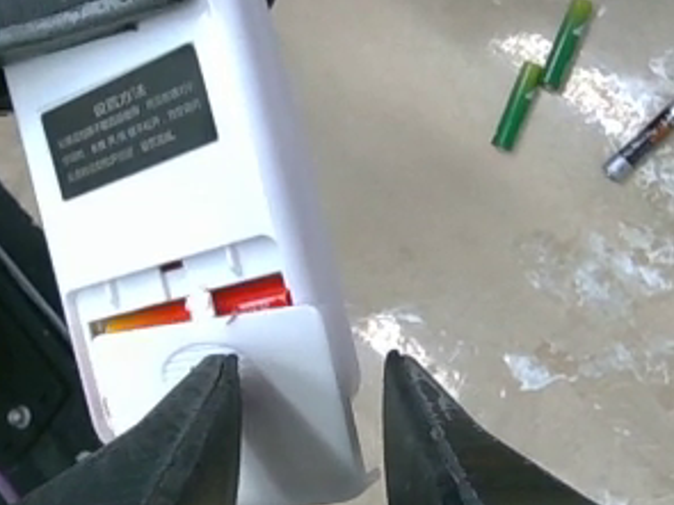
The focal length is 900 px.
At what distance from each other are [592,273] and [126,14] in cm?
31.3

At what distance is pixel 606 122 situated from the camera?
421mm

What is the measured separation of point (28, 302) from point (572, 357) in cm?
33.9

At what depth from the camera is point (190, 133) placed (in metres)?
0.152

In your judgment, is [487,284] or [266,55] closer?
[266,55]

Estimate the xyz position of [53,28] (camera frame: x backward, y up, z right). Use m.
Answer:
(-0.151, 0.038, -0.048)

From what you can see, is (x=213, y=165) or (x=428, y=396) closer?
(x=428, y=396)

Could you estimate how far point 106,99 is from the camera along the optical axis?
158 millimetres

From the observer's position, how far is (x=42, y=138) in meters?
0.167

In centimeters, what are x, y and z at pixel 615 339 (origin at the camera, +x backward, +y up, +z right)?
(-40.8, -3.9, 12.6)

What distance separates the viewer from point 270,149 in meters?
0.149

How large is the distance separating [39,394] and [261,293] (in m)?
0.427

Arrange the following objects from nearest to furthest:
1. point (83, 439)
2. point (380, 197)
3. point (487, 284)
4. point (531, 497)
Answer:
point (531, 497), point (487, 284), point (380, 197), point (83, 439)

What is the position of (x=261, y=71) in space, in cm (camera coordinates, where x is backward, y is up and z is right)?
(-15.0, 3.0, -1.3)

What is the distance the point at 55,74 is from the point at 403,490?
0.099m

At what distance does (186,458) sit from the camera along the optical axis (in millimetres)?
97

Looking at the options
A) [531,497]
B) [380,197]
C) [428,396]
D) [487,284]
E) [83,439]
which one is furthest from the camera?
[83,439]

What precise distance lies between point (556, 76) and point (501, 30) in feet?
0.129

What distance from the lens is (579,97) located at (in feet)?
1.404

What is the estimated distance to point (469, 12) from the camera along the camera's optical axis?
45.6 centimetres

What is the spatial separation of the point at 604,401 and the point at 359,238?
0.478 ft

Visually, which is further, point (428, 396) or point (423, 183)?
point (423, 183)

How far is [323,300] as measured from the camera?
5.96 inches
